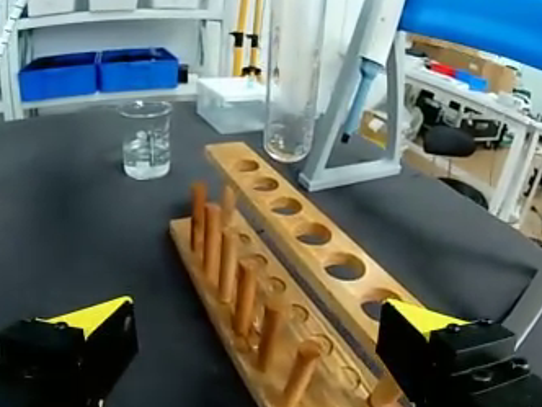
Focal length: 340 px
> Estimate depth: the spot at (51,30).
162.9 cm.
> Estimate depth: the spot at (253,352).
20.0 cm.
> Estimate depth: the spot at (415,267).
30.6 cm.
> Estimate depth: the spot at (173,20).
198.3 cm.
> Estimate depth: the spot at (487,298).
27.0 cm.
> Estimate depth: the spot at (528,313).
19.8 cm.
